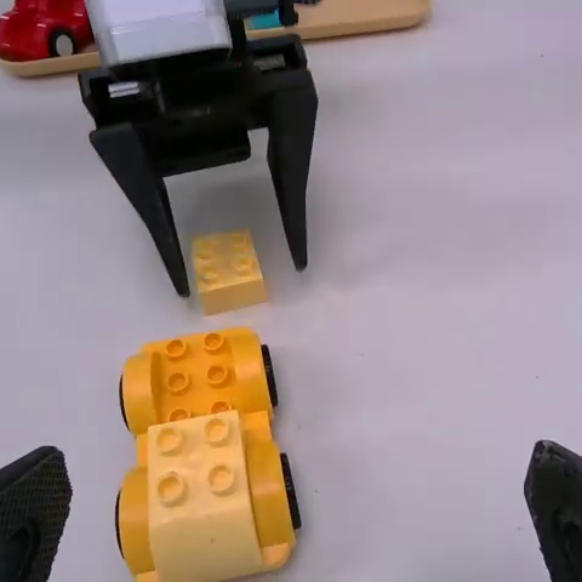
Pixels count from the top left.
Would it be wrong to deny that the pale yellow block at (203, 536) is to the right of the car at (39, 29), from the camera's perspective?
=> yes
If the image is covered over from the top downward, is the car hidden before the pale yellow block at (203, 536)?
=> yes
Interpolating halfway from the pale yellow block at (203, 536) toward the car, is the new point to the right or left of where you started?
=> left
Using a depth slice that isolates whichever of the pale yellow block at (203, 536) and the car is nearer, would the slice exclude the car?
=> yes
